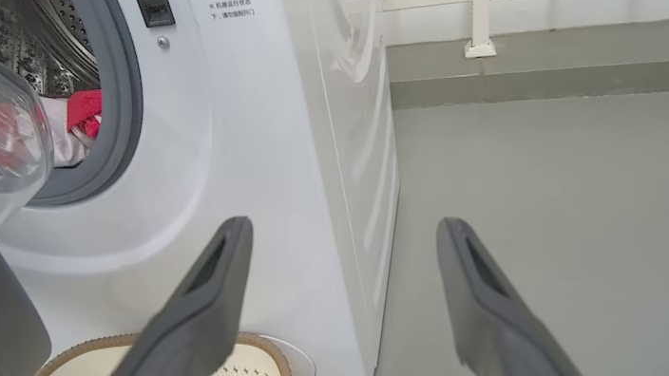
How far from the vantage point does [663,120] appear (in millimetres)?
948

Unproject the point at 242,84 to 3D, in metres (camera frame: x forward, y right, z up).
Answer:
(0.323, -0.064, 0.072)

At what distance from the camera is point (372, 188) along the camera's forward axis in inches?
23.41

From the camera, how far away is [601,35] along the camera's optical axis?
1165 millimetres

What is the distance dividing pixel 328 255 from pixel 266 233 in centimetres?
5.7

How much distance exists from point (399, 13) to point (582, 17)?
46.7 cm

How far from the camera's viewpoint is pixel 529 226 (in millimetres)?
765

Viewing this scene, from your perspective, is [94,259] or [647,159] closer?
[94,259]

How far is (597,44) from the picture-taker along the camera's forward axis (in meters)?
1.12

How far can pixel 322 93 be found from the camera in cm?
36.4

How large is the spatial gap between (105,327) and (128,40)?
0.36m

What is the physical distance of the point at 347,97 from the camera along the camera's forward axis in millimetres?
453

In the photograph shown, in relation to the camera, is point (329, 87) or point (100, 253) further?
point (100, 253)

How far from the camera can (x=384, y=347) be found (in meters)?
0.62

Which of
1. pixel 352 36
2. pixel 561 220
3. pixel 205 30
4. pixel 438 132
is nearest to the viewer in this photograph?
pixel 205 30

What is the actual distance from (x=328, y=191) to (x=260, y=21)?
141 mm

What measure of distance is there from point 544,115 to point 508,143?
140mm

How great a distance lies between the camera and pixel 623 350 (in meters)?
0.56

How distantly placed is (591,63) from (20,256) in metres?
1.13

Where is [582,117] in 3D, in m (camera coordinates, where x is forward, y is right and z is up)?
(1.011, 0.534, 0.153)

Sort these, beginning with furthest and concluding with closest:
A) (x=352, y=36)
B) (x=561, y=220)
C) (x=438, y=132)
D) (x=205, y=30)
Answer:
(x=438, y=132) → (x=561, y=220) → (x=352, y=36) → (x=205, y=30)

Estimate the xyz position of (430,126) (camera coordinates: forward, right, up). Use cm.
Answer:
(108.0, 22.1, 14.0)
